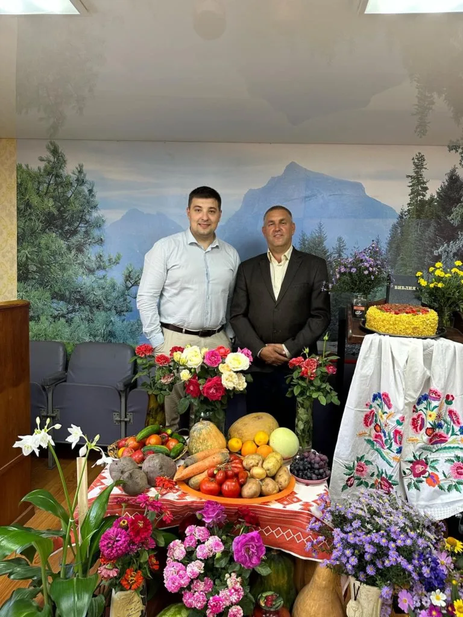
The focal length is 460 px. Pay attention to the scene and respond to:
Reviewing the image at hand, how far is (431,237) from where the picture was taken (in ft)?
11.4

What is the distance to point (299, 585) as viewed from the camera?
176cm

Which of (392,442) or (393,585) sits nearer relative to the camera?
(393,585)

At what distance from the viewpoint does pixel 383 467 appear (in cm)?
208

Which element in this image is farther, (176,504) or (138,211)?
(138,211)

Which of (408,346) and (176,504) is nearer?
(176,504)

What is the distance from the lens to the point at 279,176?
3588 mm

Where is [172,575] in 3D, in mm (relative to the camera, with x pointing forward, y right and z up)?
(1463, -190, -852)

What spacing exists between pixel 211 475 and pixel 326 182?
2545mm

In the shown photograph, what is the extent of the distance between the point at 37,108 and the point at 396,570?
322 cm

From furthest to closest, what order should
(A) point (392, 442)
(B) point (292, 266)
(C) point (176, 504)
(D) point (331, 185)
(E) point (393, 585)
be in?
(D) point (331, 185) > (B) point (292, 266) > (A) point (392, 442) > (C) point (176, 504) > (E) point (393, 585)

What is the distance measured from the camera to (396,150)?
3463 mm

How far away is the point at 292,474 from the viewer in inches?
74.4

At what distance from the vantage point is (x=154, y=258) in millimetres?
2982

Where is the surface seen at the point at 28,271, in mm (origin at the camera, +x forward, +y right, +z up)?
(3945, -1748, 319)

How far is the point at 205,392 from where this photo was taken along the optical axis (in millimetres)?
1950

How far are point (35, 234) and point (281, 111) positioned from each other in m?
2.31

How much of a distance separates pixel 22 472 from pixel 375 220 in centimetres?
297

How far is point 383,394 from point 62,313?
2.84m

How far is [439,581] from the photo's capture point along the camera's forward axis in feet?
4.56

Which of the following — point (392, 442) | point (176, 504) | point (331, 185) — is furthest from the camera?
point (331, 185)

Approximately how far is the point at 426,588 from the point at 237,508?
650mm

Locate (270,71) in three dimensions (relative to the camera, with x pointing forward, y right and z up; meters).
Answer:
(2.28, 0.20, 1.18)
